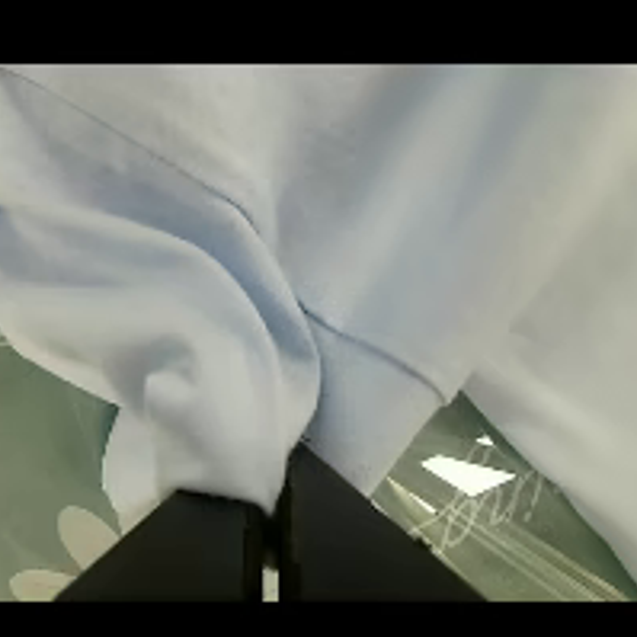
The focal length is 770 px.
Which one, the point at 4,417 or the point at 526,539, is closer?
the point at 4,417

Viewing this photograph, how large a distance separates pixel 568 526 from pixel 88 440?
191 mm

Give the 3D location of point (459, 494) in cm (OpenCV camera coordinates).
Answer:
(5.0, 6.3, 27.7)

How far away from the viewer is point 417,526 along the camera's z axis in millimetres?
272

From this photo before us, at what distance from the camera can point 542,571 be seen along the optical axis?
0.987ft

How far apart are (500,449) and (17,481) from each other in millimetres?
167

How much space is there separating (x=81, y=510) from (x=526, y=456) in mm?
160

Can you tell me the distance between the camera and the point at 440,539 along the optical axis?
0.907 feet

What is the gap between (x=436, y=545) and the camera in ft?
0.909

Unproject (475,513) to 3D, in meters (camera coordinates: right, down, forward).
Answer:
(0.057, 0.071, 0.281)

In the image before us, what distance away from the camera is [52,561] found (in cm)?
21.6

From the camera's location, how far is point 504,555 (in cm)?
29.1

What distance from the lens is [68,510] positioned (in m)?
0.215

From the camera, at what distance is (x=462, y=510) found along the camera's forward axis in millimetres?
278

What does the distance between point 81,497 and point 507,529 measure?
159 millimetres

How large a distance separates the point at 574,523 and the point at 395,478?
87 millimetres

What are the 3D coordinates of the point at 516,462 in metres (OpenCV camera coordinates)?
(0.073, 0.053, 0.286)

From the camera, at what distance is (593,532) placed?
1.009 ft

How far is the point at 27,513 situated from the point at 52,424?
2.7cm

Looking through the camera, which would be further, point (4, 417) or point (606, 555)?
point (606, 555)
